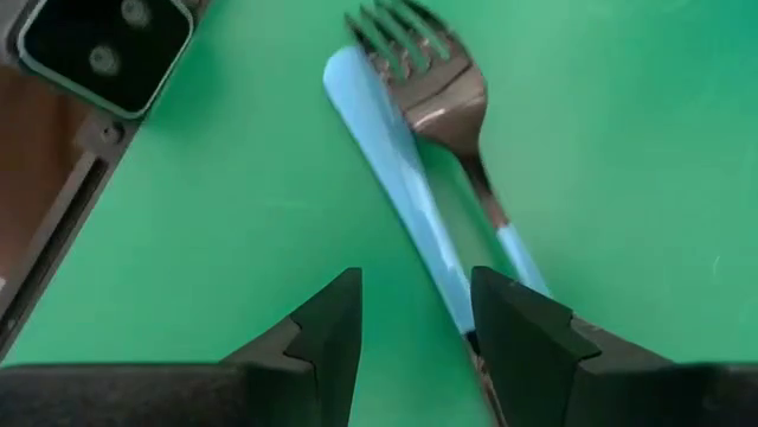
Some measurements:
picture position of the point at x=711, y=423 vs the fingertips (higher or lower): lower
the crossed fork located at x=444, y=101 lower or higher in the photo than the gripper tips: higher
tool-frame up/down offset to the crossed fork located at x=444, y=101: up: 2 inches
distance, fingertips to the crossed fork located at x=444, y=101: 2 inches
